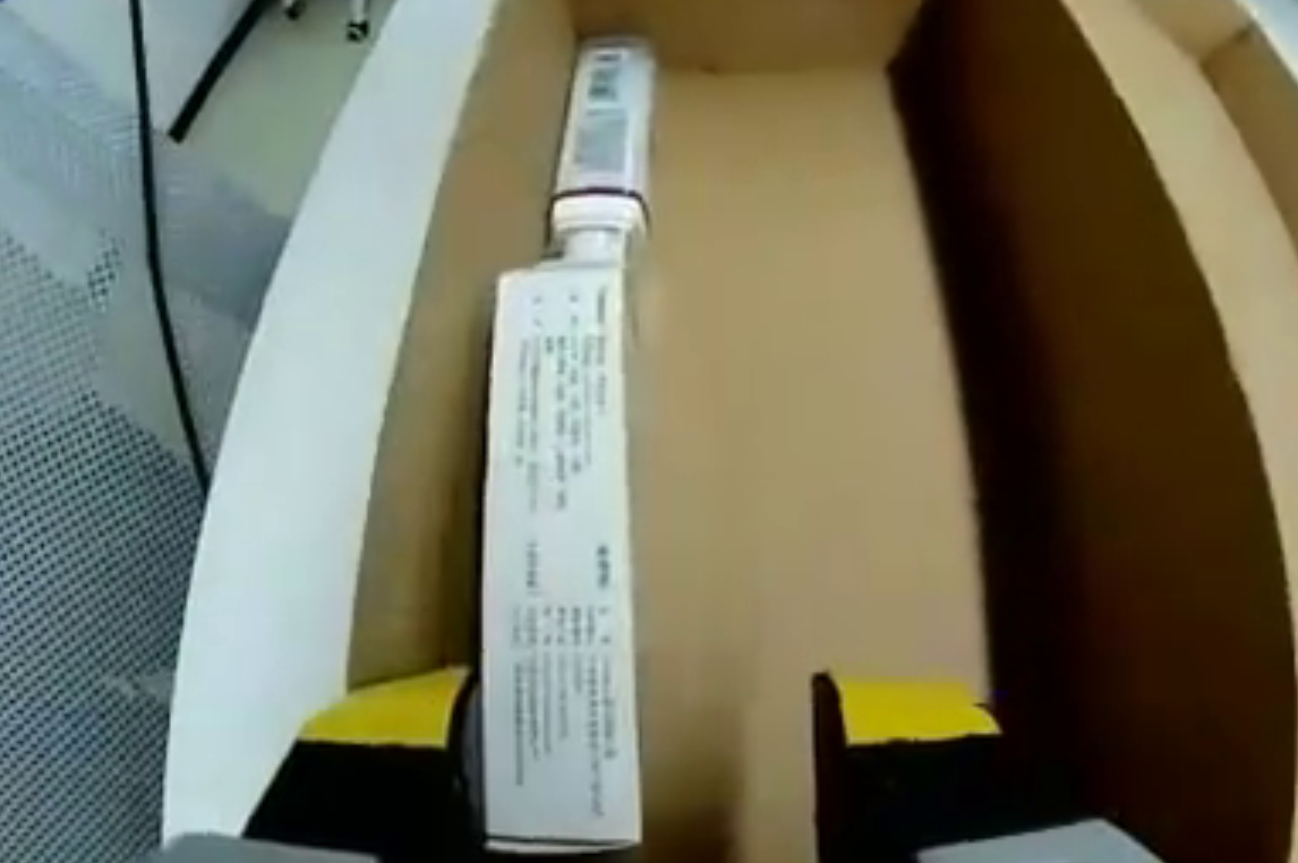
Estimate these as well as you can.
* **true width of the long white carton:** 26 millimetres
